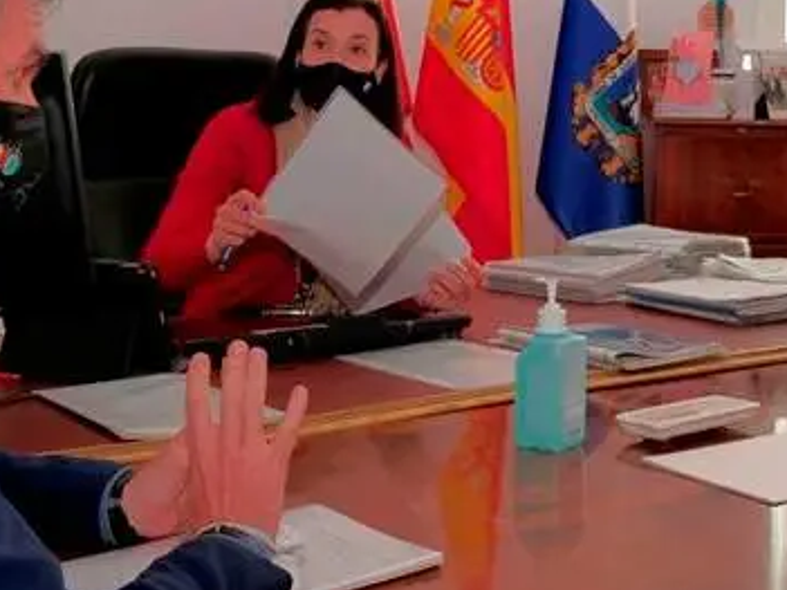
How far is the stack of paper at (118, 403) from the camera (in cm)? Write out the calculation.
Edges: (36, 395), (183, 375)
Actual span ≈ 16.8 cm
Span in pixels = √((183 − 36)² + (395 − 375)²) = 148 px
Focal length ≈ 1550 px
Depth = focal length × actual span / span in pixels = 1550 × 16.8 / 148 = 175.9 cm
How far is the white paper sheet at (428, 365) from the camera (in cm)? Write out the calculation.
Edges: (340, 360), (515, 360)
Actual span ≈ 22.9 cm
Span in pixels = 515 − 340 = 175 px
Depth = focal length × actual span / span in pixels = 1550 × 22.9 / 175 = 202.8 cm
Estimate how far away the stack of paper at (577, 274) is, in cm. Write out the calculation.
Edges: (484, 272), (671, 272)
Actual span ≈ 31.9 cm
Span in pixels = 671 − 484 = 187 px
Depth = focal length × actual span / span in pixels = 1550 × 31.9 / 187 = 264.4 cm
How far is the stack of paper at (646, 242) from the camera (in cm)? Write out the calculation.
Edges: (583, 235), (748, 257)
Actual span ≈ 30.5 cm
Span in pixels = √((748 − 583)² + (257 − 235)²) = 166 px
Depth = focal length × actual span / span in pixels = 1550 × 30.5 / 166 = 284.8 cm
